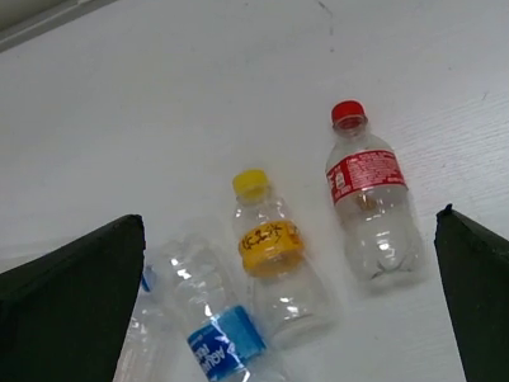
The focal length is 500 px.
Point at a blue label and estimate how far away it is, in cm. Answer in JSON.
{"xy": [224, 345], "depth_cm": 40.1}
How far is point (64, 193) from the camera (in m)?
0.559
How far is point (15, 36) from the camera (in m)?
0.647
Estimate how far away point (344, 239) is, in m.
0.411
